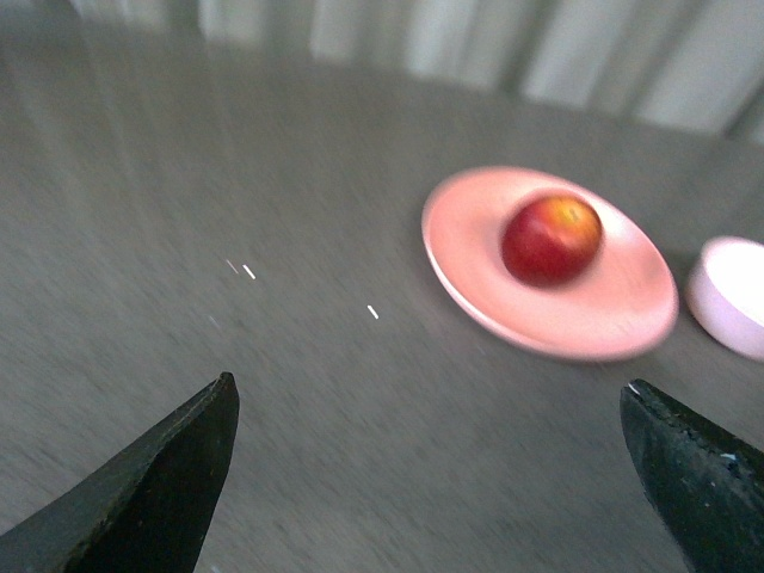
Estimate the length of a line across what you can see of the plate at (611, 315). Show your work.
Physical span ≈ 22.2 cm
Edges: (425, 204), (672, 327)
Apparent span = √((672 - 425)² + (327 - 204)²) = 276 px
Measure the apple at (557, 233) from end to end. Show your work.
Physical span ≈ 8.1 cm
Edges: (514, 277), (588, 203)
Apparent span = √((588 - 514)² + (277 - 203)²) = 105 px
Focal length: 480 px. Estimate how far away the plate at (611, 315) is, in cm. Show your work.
Depth = focal length · physical span / apparent span = 480 · 22.2 / 276 = 38.6 cm
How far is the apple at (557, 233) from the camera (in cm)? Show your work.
Depth = focal length · physical span / apparent span = 480 · 8.1 / 105 = 37.0 cm
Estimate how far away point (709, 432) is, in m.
0.080
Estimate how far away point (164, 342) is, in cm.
32.1
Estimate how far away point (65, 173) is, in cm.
42.0
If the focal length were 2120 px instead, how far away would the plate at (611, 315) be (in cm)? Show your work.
Depth = focal length · physical span / apparent span = 2120 · 22.2 / 276 = 170.5 cm
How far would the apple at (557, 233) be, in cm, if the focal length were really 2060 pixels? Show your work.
Depth = focal length · physical span / apparent span = 2060 · 8.1 / 105 = 158.9 cm
